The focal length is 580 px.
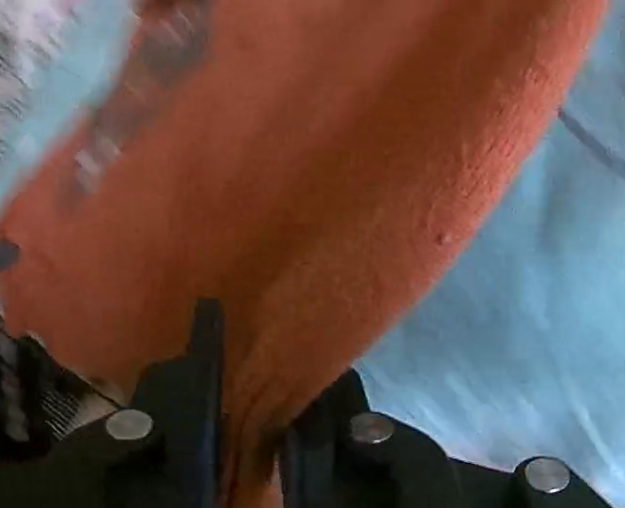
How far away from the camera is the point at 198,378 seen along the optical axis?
0.096 meters

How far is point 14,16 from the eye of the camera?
0.756m

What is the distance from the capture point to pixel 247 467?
3.79 inches

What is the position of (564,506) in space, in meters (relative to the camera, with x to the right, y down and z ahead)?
(0.036, 0.036, 0.070)

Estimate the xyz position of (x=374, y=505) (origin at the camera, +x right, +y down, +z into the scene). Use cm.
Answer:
(0.9, 3.6, 7.7)

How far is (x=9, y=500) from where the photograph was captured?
66mm

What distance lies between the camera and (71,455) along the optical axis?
0.076m

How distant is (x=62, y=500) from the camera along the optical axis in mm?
67

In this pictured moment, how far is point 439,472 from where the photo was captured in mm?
79

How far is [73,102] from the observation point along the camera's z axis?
0.604 metres

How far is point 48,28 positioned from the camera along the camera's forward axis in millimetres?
770
